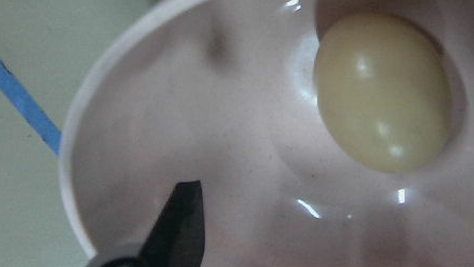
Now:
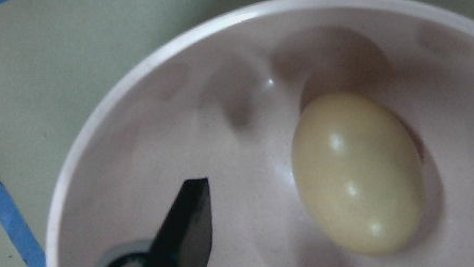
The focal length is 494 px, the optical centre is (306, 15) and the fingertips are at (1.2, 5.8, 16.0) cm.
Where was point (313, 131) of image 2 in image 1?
[340, 57]
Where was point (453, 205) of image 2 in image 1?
out of view
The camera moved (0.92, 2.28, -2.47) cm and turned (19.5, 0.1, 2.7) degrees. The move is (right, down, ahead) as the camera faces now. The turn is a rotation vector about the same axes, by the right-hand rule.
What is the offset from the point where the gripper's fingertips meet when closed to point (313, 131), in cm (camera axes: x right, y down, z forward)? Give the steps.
Match in image 1: (340, 57)
Lens distortion: small
With the camera's turn undone = (340, 57) rotated by (-19.5, -0.1, -2.7) degrees = (349, 237)
Parallax in y = 237 - 131 = 106 px
Pixels from centre = 237 - 15 = 222 px
Depth = (focal length * move down - pixels from centre * move ahead) / parallax = (494 * 2.28 - 222 * (-2.47)) / 106 = (1126.32 - (-548.34)) / 106 = 1674.66 / 106 = 15.8 cm
Right of the camera = (x - centre x) * depth / focal length = (313 - 306) * 15.8 / 494 = 0.2 cm
Down from the camera = (y - centre y) * depth / focal length = (131 - 15) * 15.8 / 494 = 3.7 cm
Offset = (right, down, depth) - fingertips = (0.2, 3.7, 15.8) - (1.2, 5.8, 16.0) = (-1.0, -2.1, -0.2) cm
Would closing now pinch that exact spot? no
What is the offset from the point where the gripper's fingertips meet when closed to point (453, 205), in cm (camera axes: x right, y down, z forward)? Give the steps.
Match in image 1: out of view, so can't triangulate
Estimated depth ~ 18.1 cm
Right of the camera = (x - centre x) * depth / focal length = (453 - 306) * 18.1 / 494 = 5.4 cm
Down from the camera = (y - centre y) * depth / focal length = (205 - 15) * 18.1 / 494 = 7.0 cm
Offset = (right, down, depth) - fingertips = (5.4, 7.0, 18.1) - (1.2, 5.8, 16.0) = (4.2, 1.2, 2.1) cm
Would closing now pinch that exact spot? no
